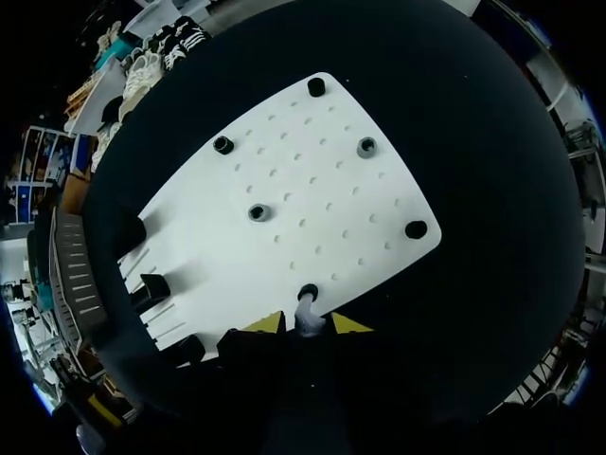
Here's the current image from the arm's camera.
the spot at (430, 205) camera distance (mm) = 122
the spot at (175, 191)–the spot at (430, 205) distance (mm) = 201
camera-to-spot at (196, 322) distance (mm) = 146
